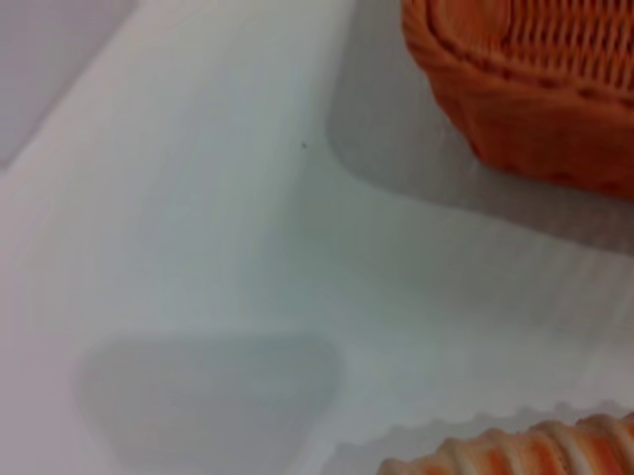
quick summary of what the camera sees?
A pale surface with soft shadows, a reddish-orange woven basket at the top right and a ribbed orange and cream object at the bottom right.
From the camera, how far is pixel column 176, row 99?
Roughly 30.7 cm
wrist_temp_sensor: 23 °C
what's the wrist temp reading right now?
The wrist temperature sensor reads 23 °C.
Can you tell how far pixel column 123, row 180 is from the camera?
Roughly 29.2 cm
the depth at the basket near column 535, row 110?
Roughly 19.6 cm
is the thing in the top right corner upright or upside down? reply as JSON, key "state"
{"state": "upright"}
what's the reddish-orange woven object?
It's a basket, partly cut off by the edge of the frame.
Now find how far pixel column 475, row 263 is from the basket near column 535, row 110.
Roughly 8.4 cm
